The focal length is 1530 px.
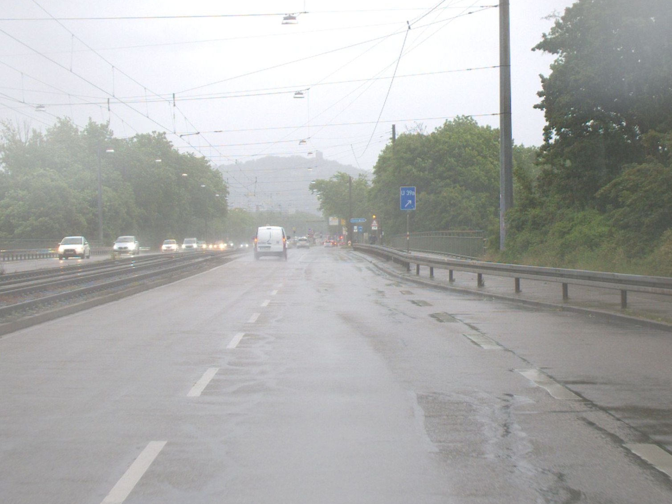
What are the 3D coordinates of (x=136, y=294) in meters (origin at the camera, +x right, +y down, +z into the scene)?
(-4.65, 0.98, 35.50)

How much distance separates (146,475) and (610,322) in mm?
18091

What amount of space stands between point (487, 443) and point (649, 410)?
3.01 meters

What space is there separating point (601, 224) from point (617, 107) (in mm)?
4533

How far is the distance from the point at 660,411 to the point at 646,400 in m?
0.97

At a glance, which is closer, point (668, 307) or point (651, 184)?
point (668, 307)

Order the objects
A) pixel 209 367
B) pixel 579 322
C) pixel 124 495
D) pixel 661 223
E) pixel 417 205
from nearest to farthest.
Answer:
pixel 124 495
pixel 209 367
pixel 579 322
pixel 661 223
pixel 417 205

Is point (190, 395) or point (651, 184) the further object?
point (651, 184)

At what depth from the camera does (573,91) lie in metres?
49.3

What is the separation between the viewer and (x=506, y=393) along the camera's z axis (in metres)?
15.0

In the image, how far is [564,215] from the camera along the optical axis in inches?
2159

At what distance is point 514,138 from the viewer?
59.7 metres

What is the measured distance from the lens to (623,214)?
4510 cm

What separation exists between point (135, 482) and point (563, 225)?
4534cm

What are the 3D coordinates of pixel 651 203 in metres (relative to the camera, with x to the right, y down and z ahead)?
(8.11, -1.23, 39.24)

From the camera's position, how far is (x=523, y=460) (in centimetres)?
1059

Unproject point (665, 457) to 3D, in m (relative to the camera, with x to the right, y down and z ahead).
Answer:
(2.32, 1.43, 10.73)

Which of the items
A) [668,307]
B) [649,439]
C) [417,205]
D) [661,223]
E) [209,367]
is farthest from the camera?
[417,205]

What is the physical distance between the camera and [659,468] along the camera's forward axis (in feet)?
33.7

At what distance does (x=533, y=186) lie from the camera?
182 feet

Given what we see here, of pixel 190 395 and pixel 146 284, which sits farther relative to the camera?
pixel 146 284

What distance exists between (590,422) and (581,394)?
2253 mm

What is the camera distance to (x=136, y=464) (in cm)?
1022
